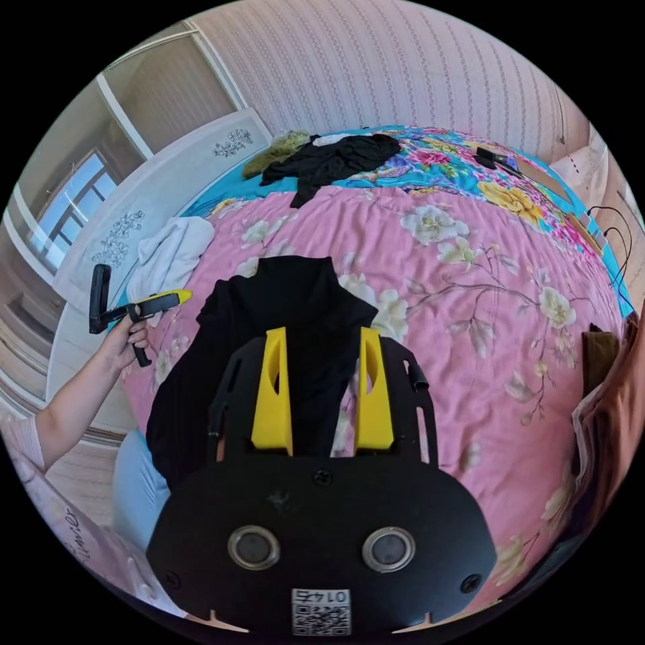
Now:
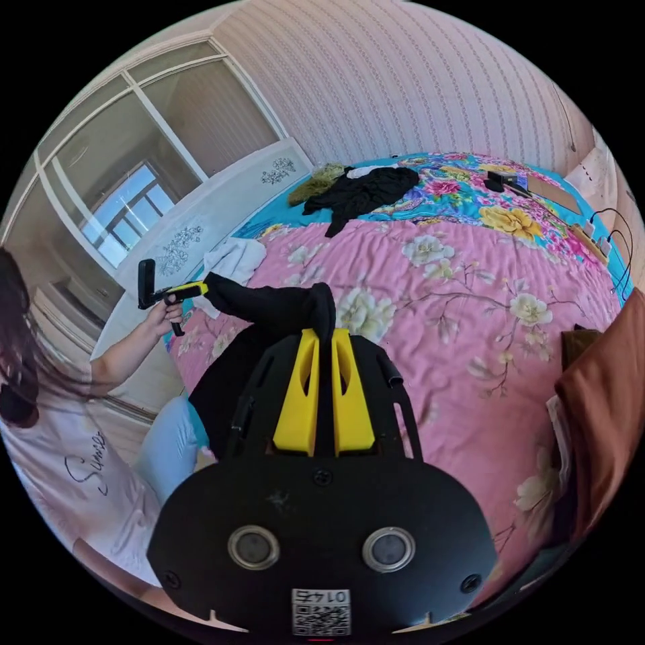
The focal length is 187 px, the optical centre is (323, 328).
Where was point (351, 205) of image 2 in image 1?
[322, 170]
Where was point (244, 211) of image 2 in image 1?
[192, 189]
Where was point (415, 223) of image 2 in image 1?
[407, 192]
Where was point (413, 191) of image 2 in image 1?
[396, 159]
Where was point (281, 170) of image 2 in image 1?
[236, 142]
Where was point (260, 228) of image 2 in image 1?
[210, 205]
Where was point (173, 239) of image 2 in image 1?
[111, 230]
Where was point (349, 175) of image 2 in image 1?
[315, 142]
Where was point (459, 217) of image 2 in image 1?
[458, 189]
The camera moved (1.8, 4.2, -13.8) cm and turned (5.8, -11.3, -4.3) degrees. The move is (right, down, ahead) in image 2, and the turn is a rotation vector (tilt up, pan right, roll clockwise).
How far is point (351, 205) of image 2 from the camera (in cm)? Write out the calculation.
Match in image 1: (322, 170)
Lens distortion: too large to triangulate
Depth by eye ≈ 64.9 cm
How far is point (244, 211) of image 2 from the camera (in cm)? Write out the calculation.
Match in image 1: (192, 189)
Lens distortion: too large to triangulate
Depth by eye ≈ 116.9 cm
